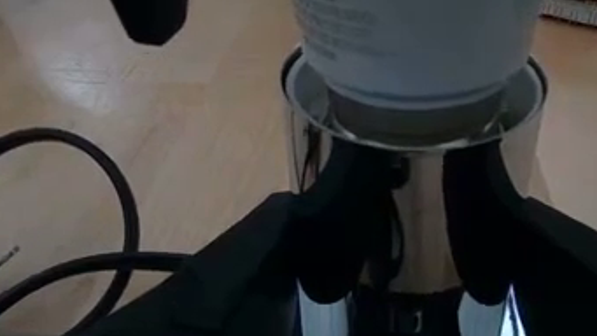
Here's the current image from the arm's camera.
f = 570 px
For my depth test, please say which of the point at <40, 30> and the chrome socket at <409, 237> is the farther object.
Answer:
The point at <40, 30> is further.
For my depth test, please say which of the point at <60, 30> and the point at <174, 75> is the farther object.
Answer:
The point at <60, 30> is further.
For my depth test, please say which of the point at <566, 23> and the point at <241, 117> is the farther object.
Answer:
The point at <566, 23> is further.
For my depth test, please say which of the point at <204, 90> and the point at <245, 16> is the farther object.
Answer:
The point at <245, 16> is further.
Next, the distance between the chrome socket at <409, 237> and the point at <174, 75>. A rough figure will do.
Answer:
Roughly 0.18 m.
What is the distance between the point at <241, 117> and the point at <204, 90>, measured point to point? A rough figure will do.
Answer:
My estimate is 0.03 m.
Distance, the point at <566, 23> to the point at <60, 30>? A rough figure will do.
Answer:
They're about 0.26 m apart.
